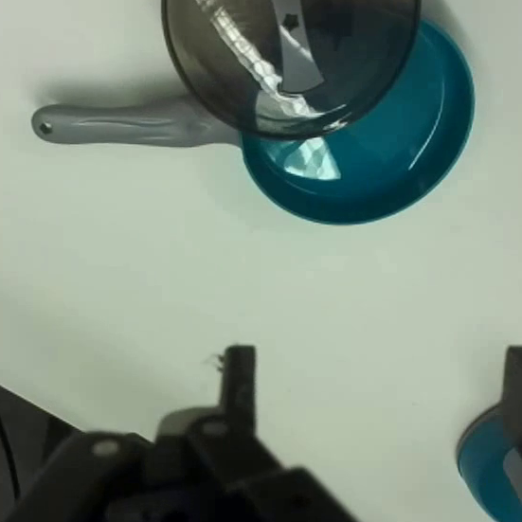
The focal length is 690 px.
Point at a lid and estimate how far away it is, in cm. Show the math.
Pixel: (341, 48)
Opposite edges: (168, 45), (411, 45)
Apparent size = 411 − 168 = 243 px
Physical size ≈ 11.2 cm
Depth = focal length × physical size / apparent size = 690 × 11.2 / 243 = 31.8 cm
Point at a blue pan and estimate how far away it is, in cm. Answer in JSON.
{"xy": [397, 166], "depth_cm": 38.4}
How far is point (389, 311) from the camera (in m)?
0.46
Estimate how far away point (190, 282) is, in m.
0.43
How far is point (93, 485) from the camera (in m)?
0.10
